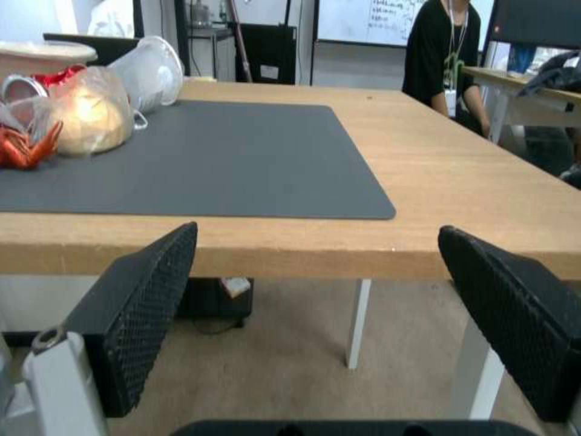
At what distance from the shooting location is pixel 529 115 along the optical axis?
1.16 meters

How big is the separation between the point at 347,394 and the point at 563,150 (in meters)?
1.30

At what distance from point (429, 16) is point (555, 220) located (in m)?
1.64

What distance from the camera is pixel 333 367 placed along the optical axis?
3.407 ft

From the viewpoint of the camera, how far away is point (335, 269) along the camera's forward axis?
20.9cm

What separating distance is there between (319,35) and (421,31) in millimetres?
952

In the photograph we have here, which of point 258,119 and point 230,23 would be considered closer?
point 258,119

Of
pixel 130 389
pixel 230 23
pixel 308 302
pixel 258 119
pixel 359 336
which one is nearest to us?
pixel 130 389

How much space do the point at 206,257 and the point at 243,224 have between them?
34 millimetres

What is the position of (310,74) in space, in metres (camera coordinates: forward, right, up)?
(2.650, 0.151, 0.987)

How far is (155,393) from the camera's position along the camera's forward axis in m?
0.93

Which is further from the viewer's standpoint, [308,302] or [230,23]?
[230,23]

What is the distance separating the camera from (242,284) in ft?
3.99

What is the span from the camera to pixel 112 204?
0.24 metres

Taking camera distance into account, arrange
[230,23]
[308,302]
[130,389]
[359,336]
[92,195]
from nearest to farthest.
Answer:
[130,389], [92,195], [359,336], [308,302], [230,23]

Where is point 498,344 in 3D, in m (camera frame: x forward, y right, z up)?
(0.090, 0.063, -0.029)

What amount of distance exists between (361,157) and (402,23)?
2.46m

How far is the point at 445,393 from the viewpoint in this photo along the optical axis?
3.207ft

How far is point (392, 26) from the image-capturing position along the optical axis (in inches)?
93.32

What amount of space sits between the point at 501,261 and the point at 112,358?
0.357ft

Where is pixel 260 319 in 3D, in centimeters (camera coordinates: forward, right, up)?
(120.1, -13.5, -31.0)

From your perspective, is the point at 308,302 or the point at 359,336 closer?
the point at 359,336

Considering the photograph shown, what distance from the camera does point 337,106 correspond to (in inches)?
22.95
